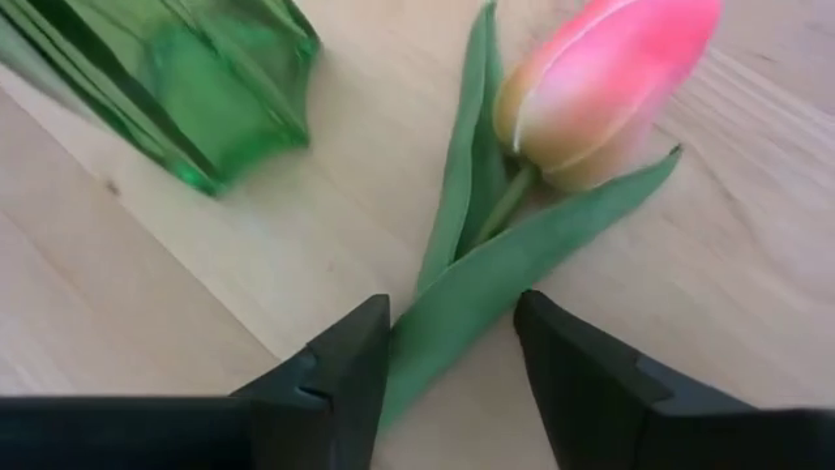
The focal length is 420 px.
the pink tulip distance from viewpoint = 87 millimeters.
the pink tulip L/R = Right.
